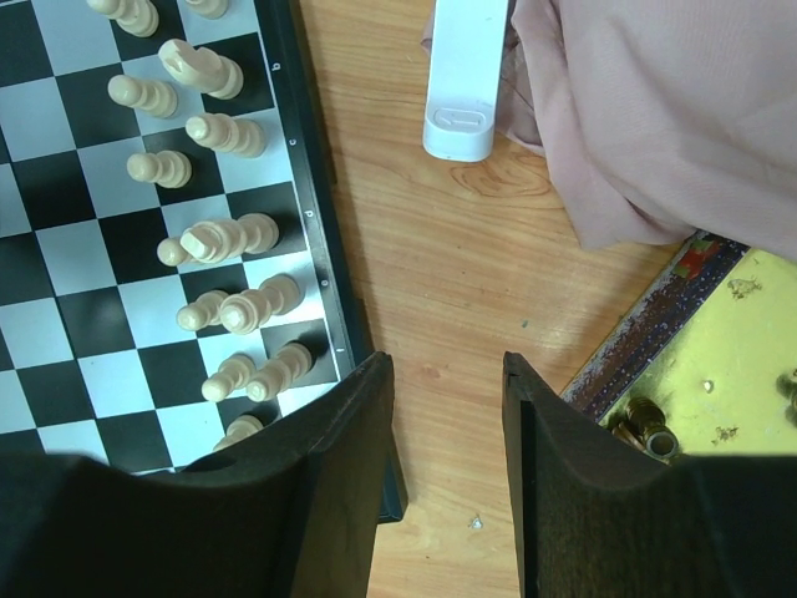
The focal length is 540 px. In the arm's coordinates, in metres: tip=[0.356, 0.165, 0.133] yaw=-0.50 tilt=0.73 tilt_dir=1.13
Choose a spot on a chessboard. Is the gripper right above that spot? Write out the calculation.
Chessboard: at (79, 370)
Going straight down, the gripper lands at: (469, 303)
Error right in the image ≈ -0.190 m
Error up in the image ≈ -0.031 m
Image right, in the arm's axes = (cos(yaw), sin(yaw)) = (cos(-0.50), sin(-0.50)) = (0.878, -0.479)
Image up, in the arm's axes = (-sin(yaw), cos(yaw)) = (0.479, 0.878)
Move = error right × image right + error up × image up = -0.190 × (0.878, -0.479) + (-0.031) × (0.479, 0.878) = (-0.182, 0.064) m
Target = tip + move = (0.356, 0.165) + (-0.182, 0.064) = (0.174, 0.229) m
Length of the move = √((-0.182)² + 0.064²) = 0.193 m
Lined up (within 0.02 m)? 0.193 ≥ 0.02, so no
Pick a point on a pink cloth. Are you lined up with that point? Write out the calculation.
Pink cloth: at (778, 123)
Going straight down, the gripper lands at: (469, 303)
Error right in the image ≈ 0.088 m
Error up in the image ≈ 0.065 m
Image right, in the arm's axes = (cos(yaw), sin(yaw)) = (cos(-0.50), sin(-0.50)) = (0.878, -0.479)
Image up, in the arm's axes = (-sin(yaw), cos(yaw)) = (0.479, 0.878)
Move = error right × image right + error up × image up = 0.088 × (0.878, -0.479) + 0.065 × (0.479, 0.878) = (0.108, 0.015) m
Target = tip + move = (0.356, 0.165) + (0.108, 0.015) = (0.464, 0.180) m
Length of the move = √(0.108² + 0.015²) = 0.109 m
Lined up (within 0.02 m)? 0.109 ≥ 0.02, so no
